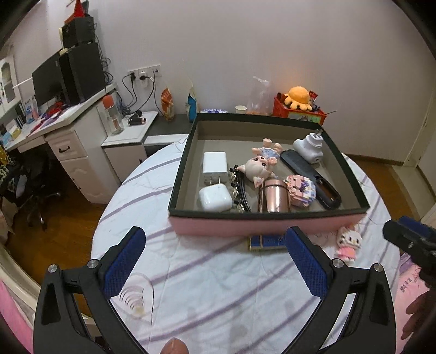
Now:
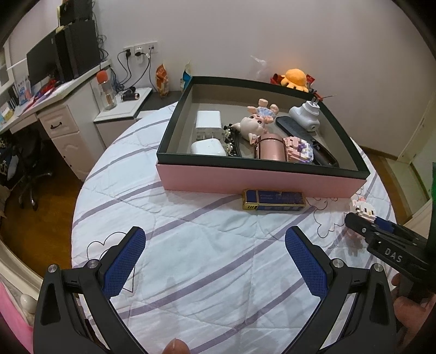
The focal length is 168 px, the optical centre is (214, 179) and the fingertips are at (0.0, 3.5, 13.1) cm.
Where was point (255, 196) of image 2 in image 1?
[259, 241]
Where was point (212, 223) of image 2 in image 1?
[220, 266]
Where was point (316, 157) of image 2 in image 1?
[318, 194]
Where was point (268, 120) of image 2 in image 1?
[272, 163]
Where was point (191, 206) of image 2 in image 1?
[201, 250]
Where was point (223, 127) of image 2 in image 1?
[228, 169]
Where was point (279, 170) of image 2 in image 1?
[281, 218]
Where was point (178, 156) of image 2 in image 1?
[186, 211]
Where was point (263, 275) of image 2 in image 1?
[265, 309]
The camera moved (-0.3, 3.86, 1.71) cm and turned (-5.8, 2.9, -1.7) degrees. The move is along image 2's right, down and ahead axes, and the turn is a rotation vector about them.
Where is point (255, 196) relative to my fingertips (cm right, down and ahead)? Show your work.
In image 1: (259, 241)
Lens distortion: too large to triangulate
Depth ≈ 18.7 cm
Right of the camera ≈ 4.7 cm
Down from the camera ≈ 2.0 cm
Offset = (right, down, depth) - fingertips = (4.7, 2.0, 18.7) - (0.0, 3.5, 13.1) = (4.7, -1.5, 5.6) cm
Between the fingers? no
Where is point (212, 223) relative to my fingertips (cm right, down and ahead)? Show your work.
In image 1: (220, 266)
Lens distortion: too large to triangulate
Depth ≈ 17.7 cm
Right of the camera ≈ -0.1 cm
Down from the camera ≈ 4.8 cm
Offset = (right, down, depth) - fingertips = (-0.1, 4.8, 17.7) - (0.0, 3.5, 13.1) = (-0.1, 1.3, 4.6) cm
Between the fingers? no
